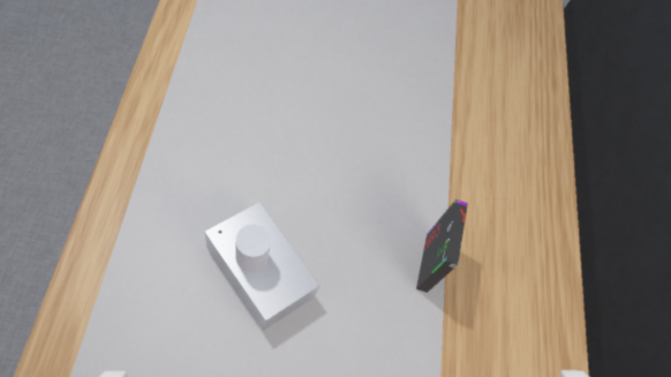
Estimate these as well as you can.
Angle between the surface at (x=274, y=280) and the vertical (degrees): 90
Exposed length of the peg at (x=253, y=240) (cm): 3.8
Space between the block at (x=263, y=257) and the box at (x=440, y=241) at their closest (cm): 9.9
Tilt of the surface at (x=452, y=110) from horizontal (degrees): 1
